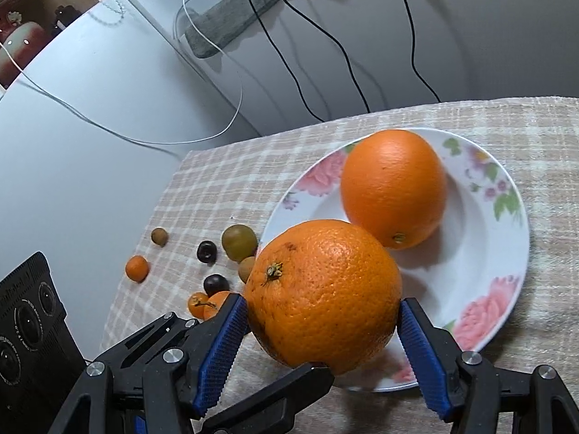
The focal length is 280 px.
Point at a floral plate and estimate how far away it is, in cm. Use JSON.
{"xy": [466, 275], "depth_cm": 14.3}
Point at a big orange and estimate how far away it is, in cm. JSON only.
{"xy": [323, 287], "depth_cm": 10.1}
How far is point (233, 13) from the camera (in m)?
0.360
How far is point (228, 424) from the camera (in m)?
0.080
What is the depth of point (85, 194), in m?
0.355
